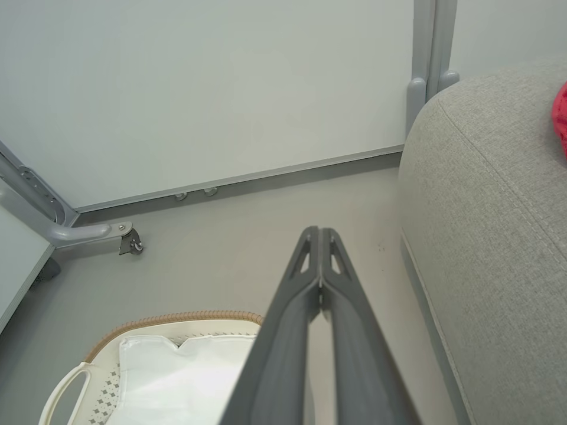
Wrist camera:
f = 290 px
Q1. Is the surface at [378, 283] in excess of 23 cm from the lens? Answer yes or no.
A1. Yes

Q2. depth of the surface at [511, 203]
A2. Roughly 21.9 cm.

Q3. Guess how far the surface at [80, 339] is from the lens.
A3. It's 64.8 cm away.

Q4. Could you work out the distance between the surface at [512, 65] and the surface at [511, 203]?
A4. It's about 22.2 cm.

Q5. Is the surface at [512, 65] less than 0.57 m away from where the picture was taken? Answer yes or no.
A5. Yes

